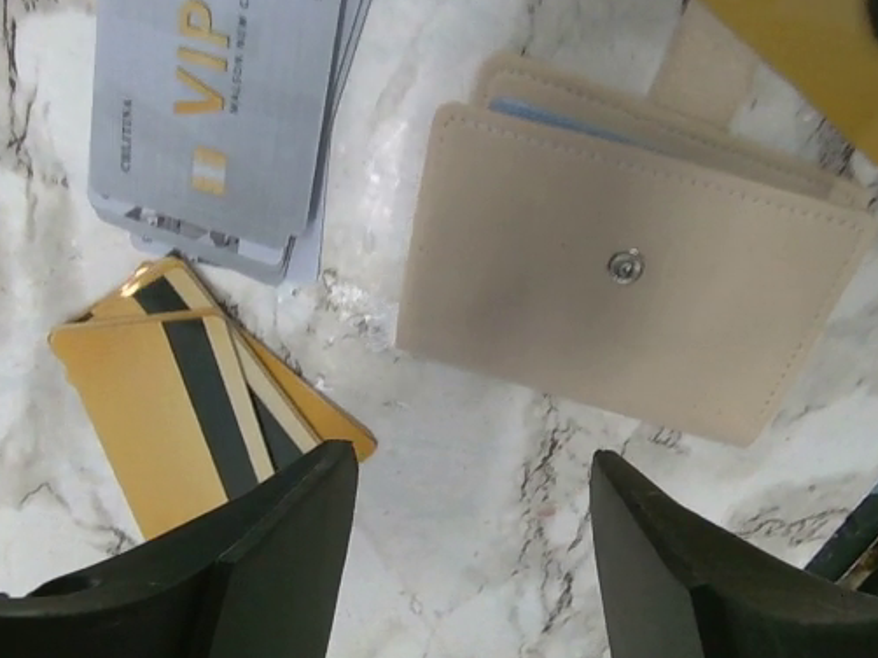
Q1. Camera's-eye view: which sideways move, left or right, would risk hitting the silver VIP card at [214, 44]?
A. left
B. right
A1. A.

Q2. Which direction, right or left, do you sweep the silver VIP card at [214, 44] to get it closer to the gripper, as the camera sees it?
A. right
B. left
A2. A.

Q3. Does the right side of the frame lie nearer to the card holder at [695, 347] than the left side does?
A. no
B. yes
A3. B.

